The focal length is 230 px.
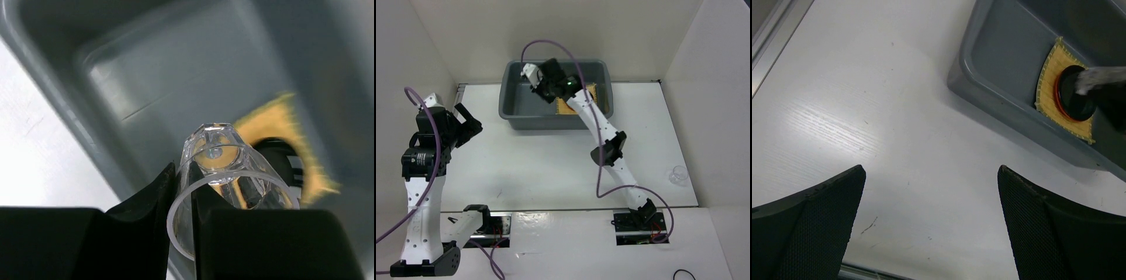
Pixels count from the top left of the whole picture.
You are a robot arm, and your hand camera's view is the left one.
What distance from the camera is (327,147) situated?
42.9 cm

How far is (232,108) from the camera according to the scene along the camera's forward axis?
0.384 meters

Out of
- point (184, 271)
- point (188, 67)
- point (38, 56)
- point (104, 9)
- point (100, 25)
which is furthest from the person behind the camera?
point (188, 67)

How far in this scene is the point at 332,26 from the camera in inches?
12.24

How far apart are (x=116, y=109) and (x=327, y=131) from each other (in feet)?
1.210

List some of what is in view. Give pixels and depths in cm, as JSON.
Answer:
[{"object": "square bamboo mat", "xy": [274, 119], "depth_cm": 39.8}, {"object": "small black plate", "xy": [274, 148], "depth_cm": 39.0}, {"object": "plastic bin", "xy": [64, 108], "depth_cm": 19.4}]

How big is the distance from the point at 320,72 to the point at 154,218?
15.37 inches

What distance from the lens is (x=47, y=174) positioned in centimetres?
32.0

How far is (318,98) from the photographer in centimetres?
39.7

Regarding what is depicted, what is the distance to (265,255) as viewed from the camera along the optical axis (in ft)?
0.098

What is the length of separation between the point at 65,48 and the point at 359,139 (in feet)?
1.494

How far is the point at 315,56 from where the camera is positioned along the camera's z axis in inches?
14.08

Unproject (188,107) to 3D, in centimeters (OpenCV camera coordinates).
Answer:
(-0.6, -4.9, 36.5)

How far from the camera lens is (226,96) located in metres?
0.381

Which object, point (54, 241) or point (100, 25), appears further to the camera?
point (100, 25)

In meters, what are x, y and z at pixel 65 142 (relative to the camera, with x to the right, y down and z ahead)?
(-0.181, 0.006, 0.324)

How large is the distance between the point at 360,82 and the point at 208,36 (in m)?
0.234

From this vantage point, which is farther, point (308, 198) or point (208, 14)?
point (308, 198)
